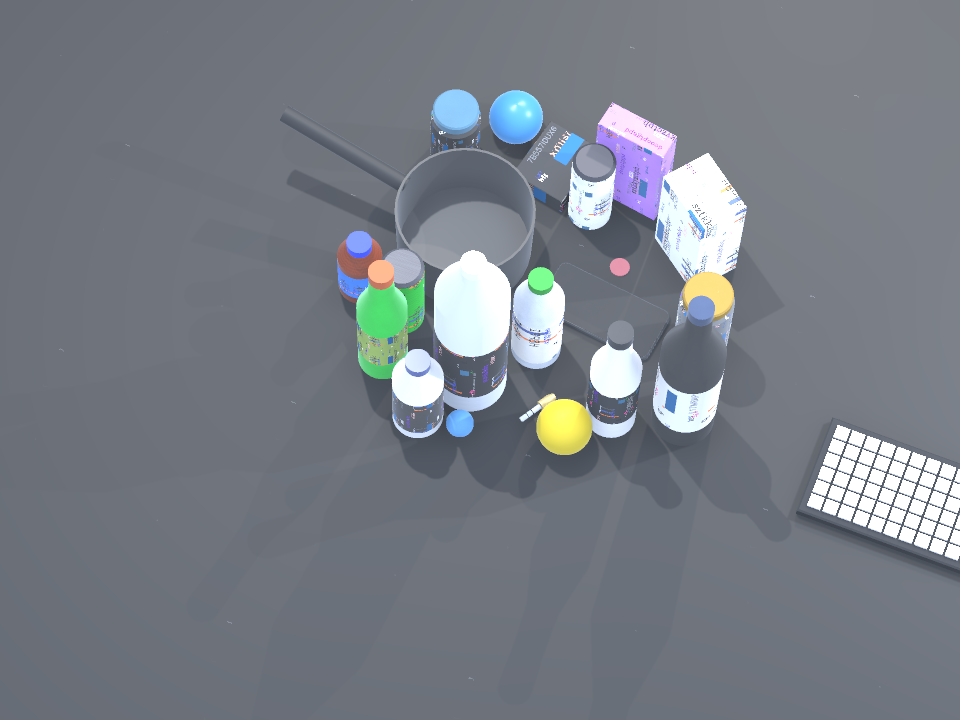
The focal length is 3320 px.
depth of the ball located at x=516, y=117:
4.1 meters
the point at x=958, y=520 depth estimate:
3.9 meters
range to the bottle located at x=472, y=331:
3.8 meters
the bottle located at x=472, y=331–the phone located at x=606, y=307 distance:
0.3 meters
